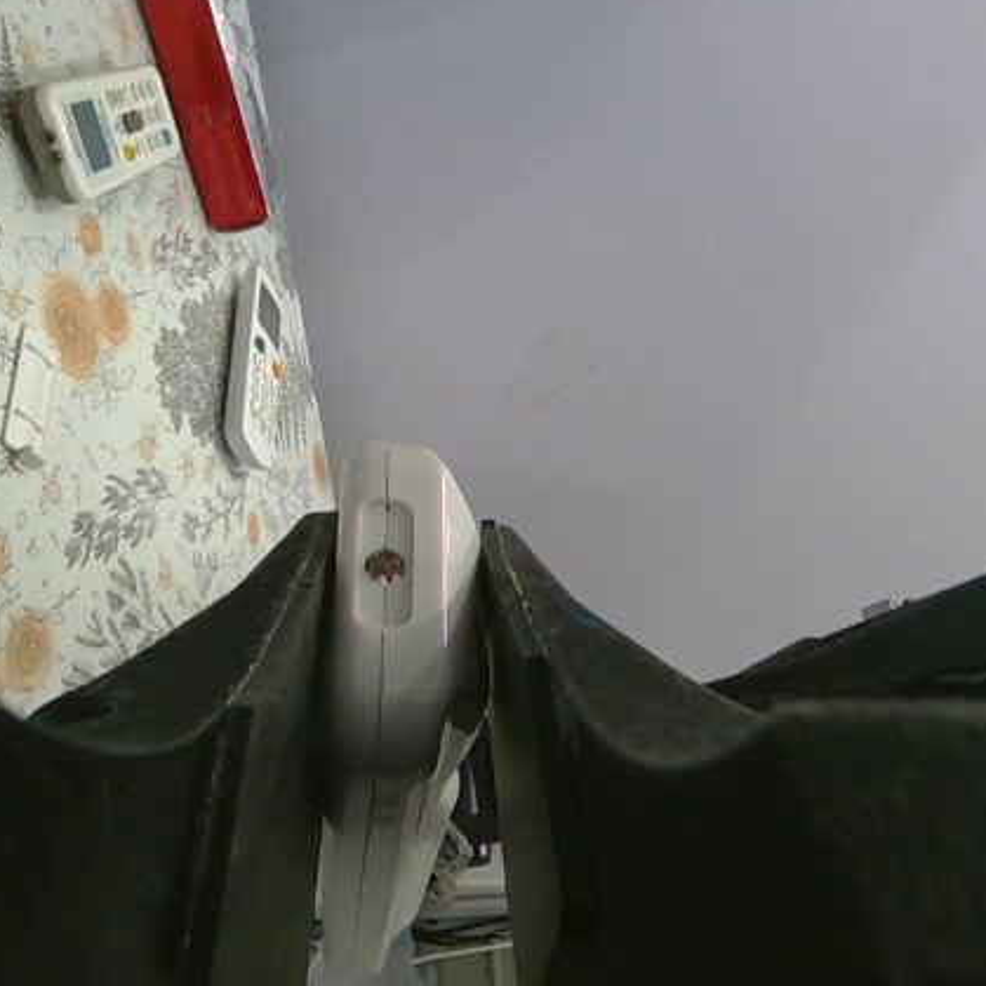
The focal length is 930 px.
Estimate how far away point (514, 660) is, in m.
0.093
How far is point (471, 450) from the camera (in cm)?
80.8
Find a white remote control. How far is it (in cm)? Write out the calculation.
Position in the image: (100, 128)
Opposite edges: (84, 78), (117, 183)
Size in pixels = √((117 − 84)² + (183 − 78)²) = 110 px
Actual size ≈ 4.6 cm
Depth = focal length × actual size / size in pixels = 930 × 4.6 / 110 = 38.9 cm
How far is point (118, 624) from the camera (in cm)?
40.2
